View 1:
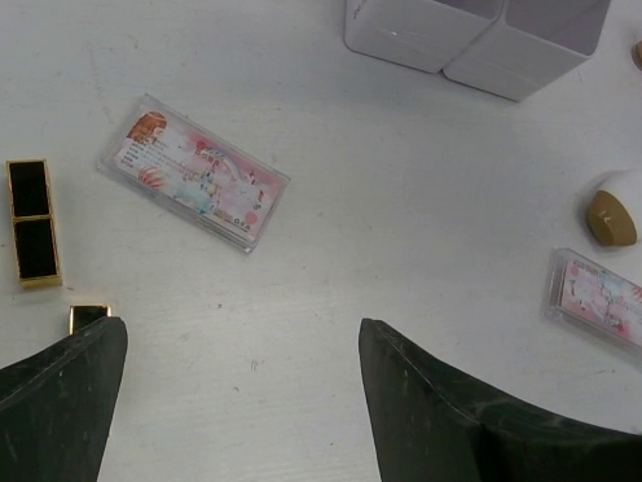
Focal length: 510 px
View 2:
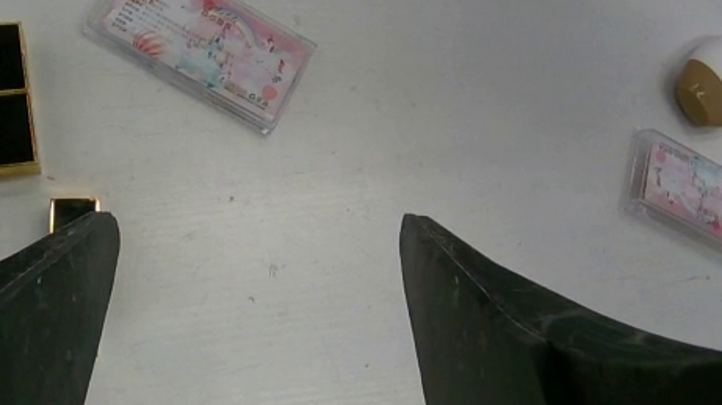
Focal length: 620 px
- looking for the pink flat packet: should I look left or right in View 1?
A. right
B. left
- B
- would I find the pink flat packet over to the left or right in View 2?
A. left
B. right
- A
